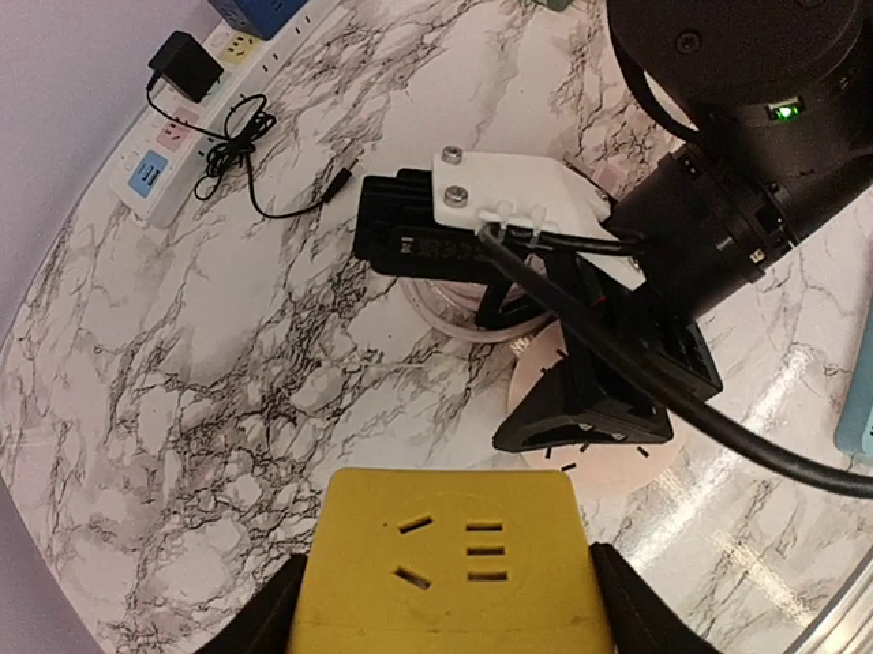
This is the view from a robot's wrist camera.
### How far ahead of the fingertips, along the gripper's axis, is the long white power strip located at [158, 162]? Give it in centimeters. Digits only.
26.0

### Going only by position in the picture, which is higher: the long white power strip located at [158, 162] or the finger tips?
the long white power strip located at [158, 162]

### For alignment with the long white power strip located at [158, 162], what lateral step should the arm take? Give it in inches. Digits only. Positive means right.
-8.8

